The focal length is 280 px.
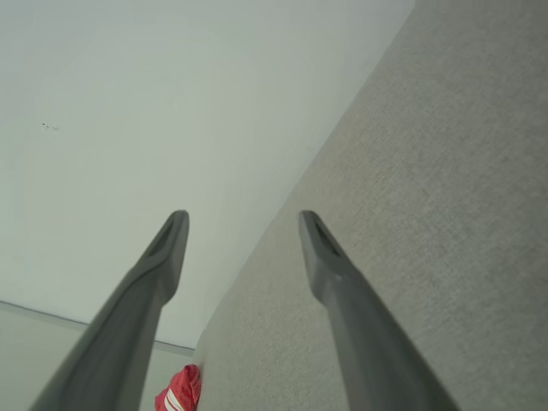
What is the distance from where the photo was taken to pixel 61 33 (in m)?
0.468

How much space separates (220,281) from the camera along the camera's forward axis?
0.901 m

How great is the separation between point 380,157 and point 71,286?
1.077 metres

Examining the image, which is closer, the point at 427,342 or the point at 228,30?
the point at 427,342

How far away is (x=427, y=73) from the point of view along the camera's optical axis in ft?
0.848

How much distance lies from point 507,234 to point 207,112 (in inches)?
21.22

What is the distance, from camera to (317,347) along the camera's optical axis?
255 millimetres

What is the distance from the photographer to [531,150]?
0.526 feet

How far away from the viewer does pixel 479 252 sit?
0.549ft

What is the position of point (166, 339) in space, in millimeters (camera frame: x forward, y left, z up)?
(1097, 437, -552)

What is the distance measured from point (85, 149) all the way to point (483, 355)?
2.446ft

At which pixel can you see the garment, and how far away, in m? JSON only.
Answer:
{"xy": [180, 394], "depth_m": 0.512}

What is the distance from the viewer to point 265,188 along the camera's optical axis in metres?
0.700

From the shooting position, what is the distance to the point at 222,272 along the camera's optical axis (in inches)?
34.41

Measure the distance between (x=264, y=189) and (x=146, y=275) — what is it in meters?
0.630

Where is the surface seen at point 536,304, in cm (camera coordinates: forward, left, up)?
(13.7, -12.2, -4.6)

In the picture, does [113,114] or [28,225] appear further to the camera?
[28,225]

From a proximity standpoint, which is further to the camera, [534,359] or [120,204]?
[120,204]
